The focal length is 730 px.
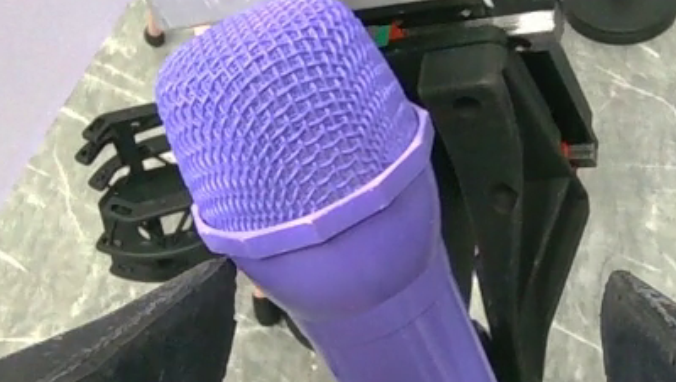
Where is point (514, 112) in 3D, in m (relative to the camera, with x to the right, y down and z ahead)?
(0.045, -0.020, 0.182)

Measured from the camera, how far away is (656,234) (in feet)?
1.765

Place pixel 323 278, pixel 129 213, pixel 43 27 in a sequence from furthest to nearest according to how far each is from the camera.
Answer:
1. pixel 43 27
2. pixel 129 213
3. pixel 323 278

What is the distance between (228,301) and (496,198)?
83mm

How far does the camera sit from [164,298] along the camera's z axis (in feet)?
0.407

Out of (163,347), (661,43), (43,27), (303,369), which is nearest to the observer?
(163,347)

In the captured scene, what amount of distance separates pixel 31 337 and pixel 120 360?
0.580 m

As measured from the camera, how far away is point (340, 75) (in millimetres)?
127

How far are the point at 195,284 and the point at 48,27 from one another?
69.1 cm

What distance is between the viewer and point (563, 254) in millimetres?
243

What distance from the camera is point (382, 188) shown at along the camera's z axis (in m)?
0.128

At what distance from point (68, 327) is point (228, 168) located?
1.800 feet

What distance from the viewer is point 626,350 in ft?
0.398

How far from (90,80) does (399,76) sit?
2.156 ft

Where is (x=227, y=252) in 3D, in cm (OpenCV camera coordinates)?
(-1.9, 1.1, 13.7)

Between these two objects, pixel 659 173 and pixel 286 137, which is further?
pixel 659 173

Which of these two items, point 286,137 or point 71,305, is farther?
point 71,305

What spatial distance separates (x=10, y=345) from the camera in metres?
0.633

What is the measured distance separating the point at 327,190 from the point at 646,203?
0.493 metres

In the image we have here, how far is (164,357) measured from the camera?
11.7 centimetres

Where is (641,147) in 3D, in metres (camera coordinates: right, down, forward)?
(0.255, -0.036, 0.582)

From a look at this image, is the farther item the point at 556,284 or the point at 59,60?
the point at 59,60

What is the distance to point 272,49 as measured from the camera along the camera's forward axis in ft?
0.408
